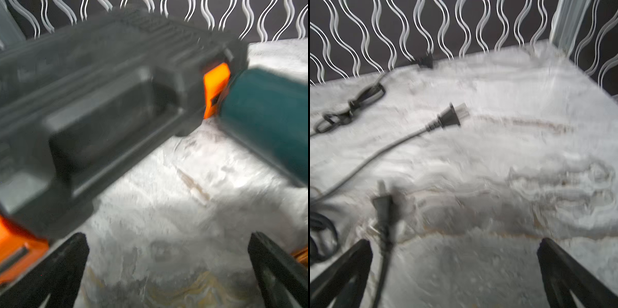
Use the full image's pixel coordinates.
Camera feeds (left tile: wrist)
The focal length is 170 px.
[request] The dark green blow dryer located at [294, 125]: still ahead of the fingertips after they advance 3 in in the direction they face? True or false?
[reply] False
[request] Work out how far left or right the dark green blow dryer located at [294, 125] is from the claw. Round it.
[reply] Right: 4 in
